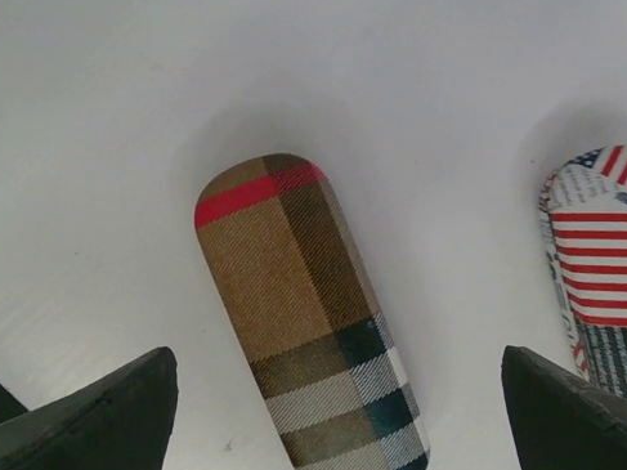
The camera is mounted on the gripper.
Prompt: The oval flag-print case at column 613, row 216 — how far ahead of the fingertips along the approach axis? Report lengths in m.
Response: Approximately 0.103 m.

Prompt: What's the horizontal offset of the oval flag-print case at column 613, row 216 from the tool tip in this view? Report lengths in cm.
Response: Right: 12.2 cm.

